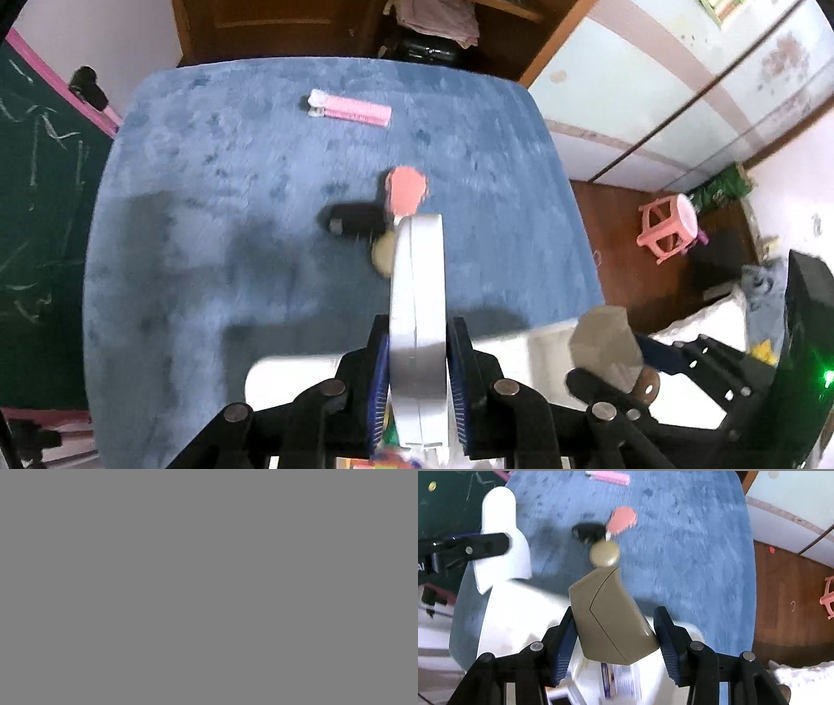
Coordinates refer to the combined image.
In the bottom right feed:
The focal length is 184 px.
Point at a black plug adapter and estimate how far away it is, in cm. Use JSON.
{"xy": [586, 531], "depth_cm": 31.3}
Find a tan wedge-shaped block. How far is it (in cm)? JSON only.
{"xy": [612, 618], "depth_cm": 9.5}
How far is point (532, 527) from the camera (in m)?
0.366
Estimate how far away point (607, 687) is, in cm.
21.2
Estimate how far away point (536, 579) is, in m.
0.320
